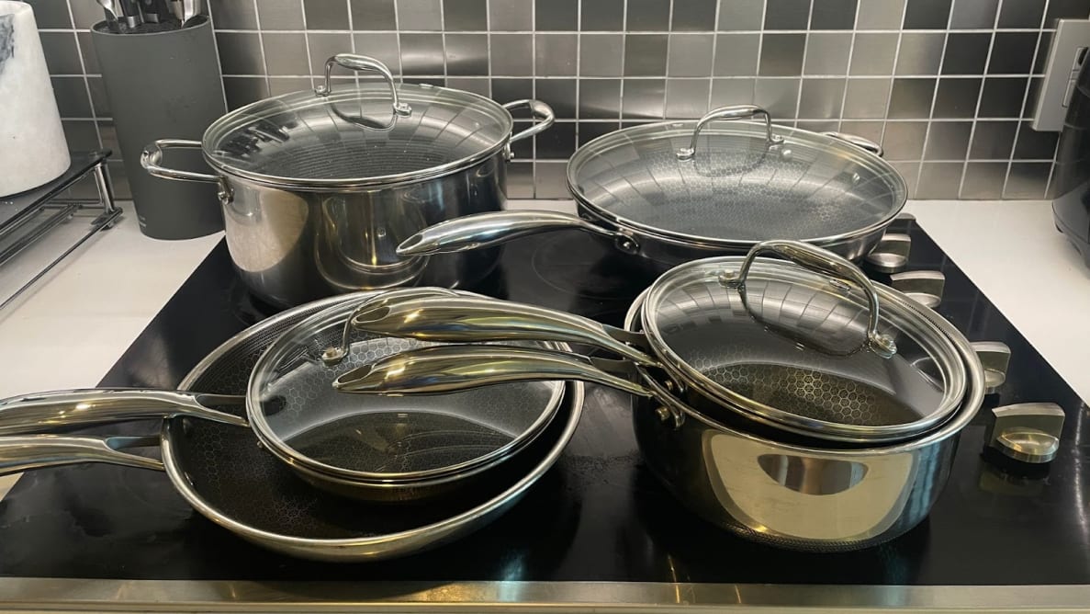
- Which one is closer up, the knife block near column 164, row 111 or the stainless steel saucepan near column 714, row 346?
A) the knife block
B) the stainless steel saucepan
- B
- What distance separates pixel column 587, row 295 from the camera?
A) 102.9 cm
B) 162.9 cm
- A
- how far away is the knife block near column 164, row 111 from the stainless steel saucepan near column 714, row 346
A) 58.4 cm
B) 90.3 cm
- A
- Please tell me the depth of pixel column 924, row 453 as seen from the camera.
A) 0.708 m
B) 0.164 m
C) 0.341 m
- A
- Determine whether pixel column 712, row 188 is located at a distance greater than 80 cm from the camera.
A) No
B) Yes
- B
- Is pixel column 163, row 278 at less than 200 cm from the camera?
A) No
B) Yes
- B
